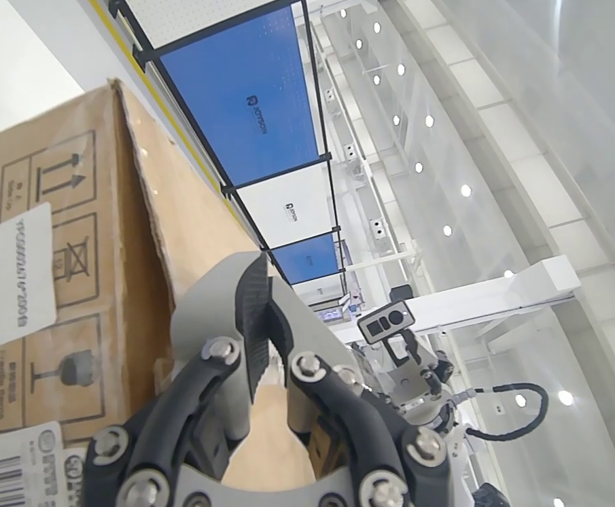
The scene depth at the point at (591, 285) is 4.187 m.
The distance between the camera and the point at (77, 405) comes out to 0.087 m.
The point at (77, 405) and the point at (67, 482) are 0.022 m apart.
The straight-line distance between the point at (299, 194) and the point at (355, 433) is 3.505 m.
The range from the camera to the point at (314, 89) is 2.619 m.
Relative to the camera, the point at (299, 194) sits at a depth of 3.510 m.
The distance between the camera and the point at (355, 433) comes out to 0.069 m.
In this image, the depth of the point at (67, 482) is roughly 0.080 m.
